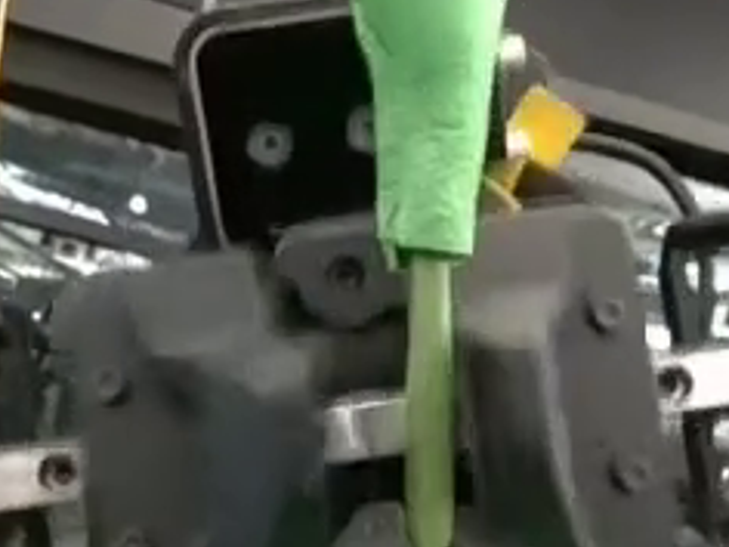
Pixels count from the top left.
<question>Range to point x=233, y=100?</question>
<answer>It's 7.6 in away.</answer>
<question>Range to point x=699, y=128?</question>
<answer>It's 135.7 in away.</answer>
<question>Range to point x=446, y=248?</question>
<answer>It's 3.9 in away.</answer>
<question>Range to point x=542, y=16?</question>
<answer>It's 135.6 in away.</answer>
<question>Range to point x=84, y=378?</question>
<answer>It's 5.8 in away.</answer>
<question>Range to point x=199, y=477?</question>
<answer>It's 5.4 in away.</answer>
